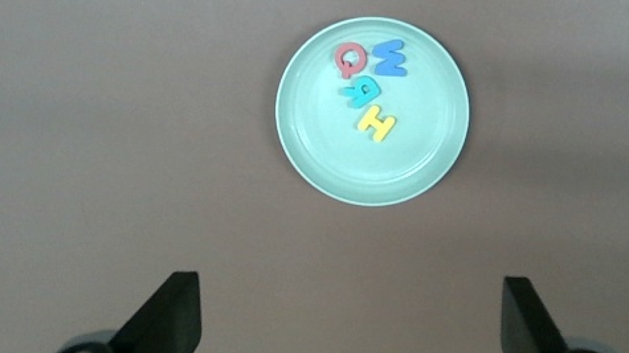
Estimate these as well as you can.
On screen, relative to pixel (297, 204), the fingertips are lower.
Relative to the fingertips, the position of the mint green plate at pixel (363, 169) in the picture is higher.
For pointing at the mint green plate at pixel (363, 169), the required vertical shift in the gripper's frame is down.
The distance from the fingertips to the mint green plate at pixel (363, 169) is 400 mm.
